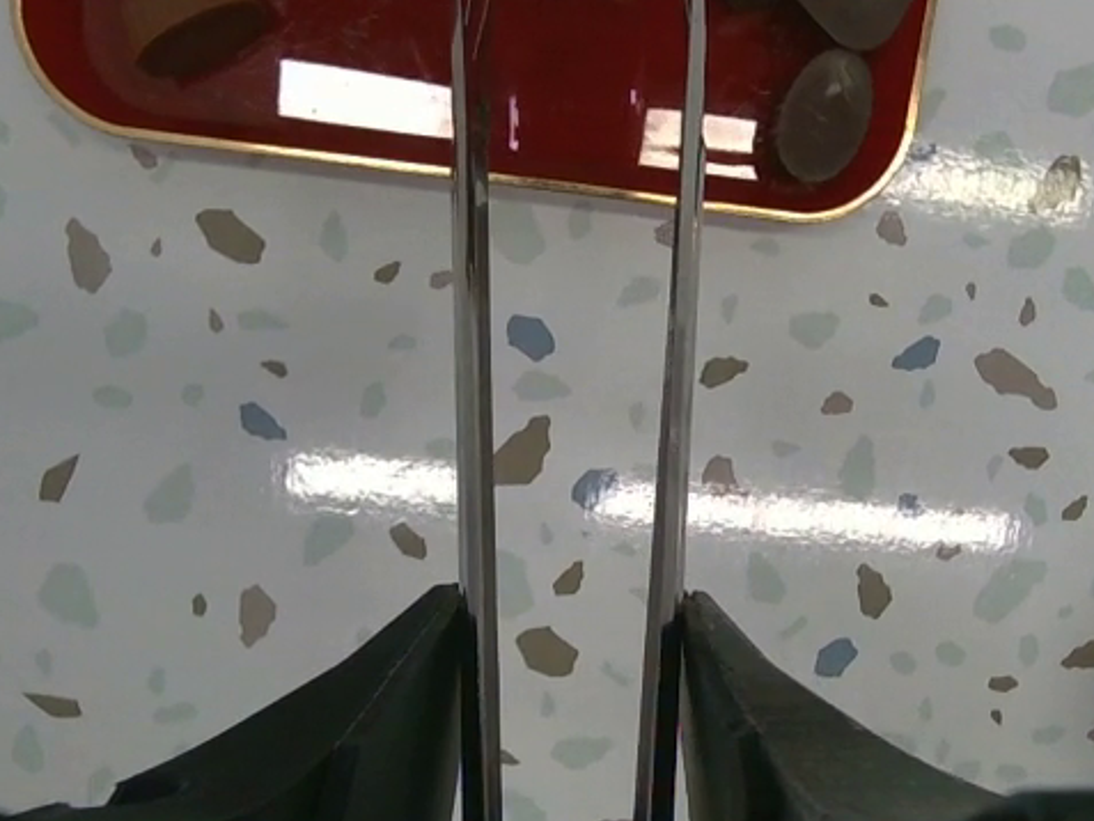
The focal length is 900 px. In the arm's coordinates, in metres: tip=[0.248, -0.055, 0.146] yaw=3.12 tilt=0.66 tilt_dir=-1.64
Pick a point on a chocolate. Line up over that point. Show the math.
Chocolate: pixel (822, 124)
Spot straight below the gripper: (571, 452)
Gap right in the image ≈ 0.068 m
Gap up in the image ≈ 0.095 m
Image right, in the arm's axes = (cos(yaw), sin(yaw)) = (cos(3.12), sin(3.12)) = (-1.000, 0.022)
Image up, in the arm's axes = (-sin(yaw), cos(yaw)) = (-0.022, -1.000)
Move = gap right × image right + gap up × image up = 0.068 × (-1.000, 0.022) + 0.095 × (-0.022, -1.000) = (-0.070, -0.094) m
New position = tip + move = (0.248, -0.055) + (-0.070, -0.094) = (0.178, -0.149) m
Distance to move = √((-0.070)² + (-0.094)²) = 0.117 m
Already lined up (within 0.02 m)? 0.117 ≥ 0.02, so no
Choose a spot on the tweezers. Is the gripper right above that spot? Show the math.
Tweezers: pixel (475, 365)
Spot straight below the gripper: (571, 452)
Gap right in the image ≈ -0.029 m
Gap up in the image ≈ 0.027 m
Image right, in the arm's axes = (cos(yaw), sin(yaw)) = (cos(3.12), sin(3.12)) = (-1.000, 0.022)
Image up, in the arm's axes = (-sin(yaw), cos(yaw)) = (-0.022, -1.000)
Move = gap right × image right + gap up × image up = -0.029 × (-1.000, 0.022) + 0.027 × (-0.022, -1.000) = (0.028, -0.028) m
New position = tip + move = (0.248, -0.055) + (0.028, -0.028) = (0.276, -0.083) m
Distance to move = √(0.028² + (-0.028)²) = 0.040 m
Lined up (within 0.02 m)? 0.040 ≥ 0.02, so no
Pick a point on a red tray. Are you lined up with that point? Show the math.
Red tray: pixel (342, 85)
Spot straight below the gripper: (571, 452)
Gap right in the image ≈ -0.064 m
Gap up in the image ≈ 0.107 m
Image right, in the arm's axes = (cos(yaw), sin(yaw)) = (cos(3.12), sin(3.12)) = (-1.000, 0.022)
Image up, in the arm's axes = (-sin(yaw), cos(yaw)) = (-0.022, -1.000)
Move = gap right × image right + gap up × image up = -0.064 × (-1.000, 0.022) + 0.107 × (-0.022, -1.000) = (0.062, -0.108) m
New position = tip + move = (0.248, -0.055) + (0.062, -0.108) = (0.310, -0.163) m
Distance to move = √(0.062² + (-0.108)²) = 0.125 m
Lined up (within 0.02 m)? 0.125 ≥ 0.02, so no
